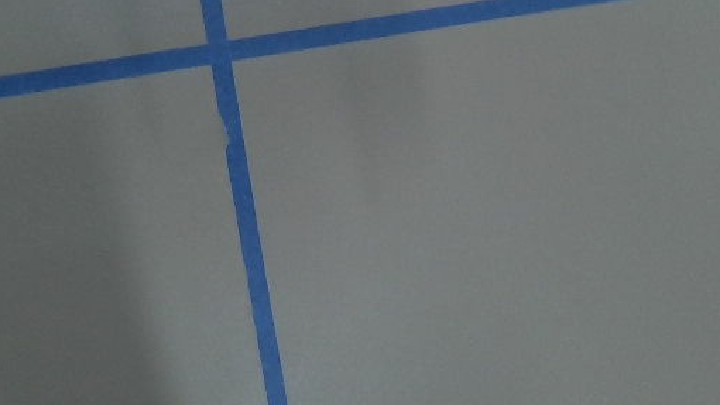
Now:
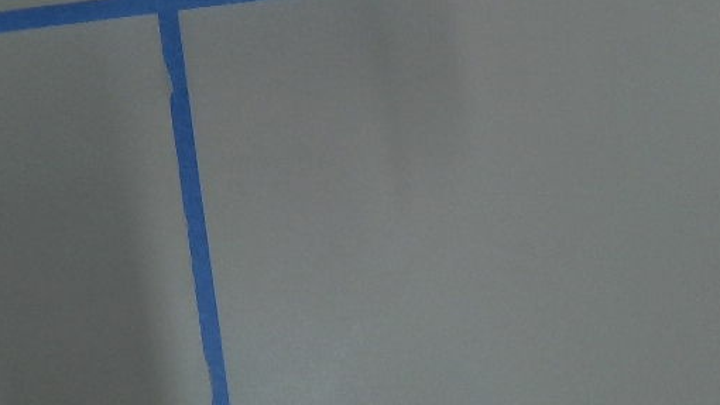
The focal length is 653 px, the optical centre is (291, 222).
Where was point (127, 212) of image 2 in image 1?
[187, 264]
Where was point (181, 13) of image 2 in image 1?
[234, 64]
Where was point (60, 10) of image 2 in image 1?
[113, 65]
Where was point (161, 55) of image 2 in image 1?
[216, 107]
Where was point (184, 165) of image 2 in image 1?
[242, 215]
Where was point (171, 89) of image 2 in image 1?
[227, 140]
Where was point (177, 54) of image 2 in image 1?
[232, 105]
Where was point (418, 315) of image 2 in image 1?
[478, 352]
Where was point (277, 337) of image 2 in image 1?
[340, 382]
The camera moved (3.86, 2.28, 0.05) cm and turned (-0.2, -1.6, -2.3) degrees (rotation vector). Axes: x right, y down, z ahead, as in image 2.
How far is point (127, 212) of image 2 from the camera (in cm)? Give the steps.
In image 1: (187, 264)
Lens distortion: small
Without the rotation = (187, 264) rotated by (0.2, 1.6, 2.3) degrees = (204, 258)
Shift in x = 204 - 127 = 77 px
Pixels from centre = 204 - 291 = -87 px
Depth = (focal length × move right - pixels from centre × move ahead) / shift = (653 × 3.86 - (-87) × 0.05) / 77 = (2520.58 - (-4.35)) / 77 = 2524.93 / 77 = 32.8 cm
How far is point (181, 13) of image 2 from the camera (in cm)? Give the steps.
In image 1: (234, 64)
Lens distortion: small
Without the rotation = (234, 64) rotated by (0.2, 1.6, 2.3) degrees = (259, 60)
Shift in x = 259 - 181 = 78 px
Pixels from centre = 259 - 291 = -32 px
Depth = (focal length × move right - pixels from centre × move ahead) / shift = (653 × 3.86 - (-32) × 0.05) / 78 = (2520.58 - (-1.6)) / 78 = 2522.18 / 78 = 32.3 cm
